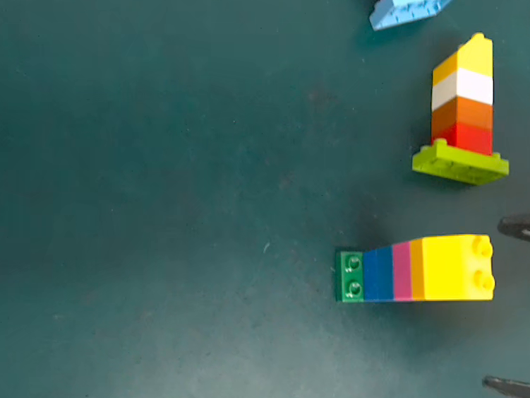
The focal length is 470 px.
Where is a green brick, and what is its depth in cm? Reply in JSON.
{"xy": [346, 259], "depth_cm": 31.7}
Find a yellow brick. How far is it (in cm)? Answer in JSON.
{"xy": [449, 261], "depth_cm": 25.3}
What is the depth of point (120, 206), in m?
0.28
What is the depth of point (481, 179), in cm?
35.9
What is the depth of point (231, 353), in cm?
29.2
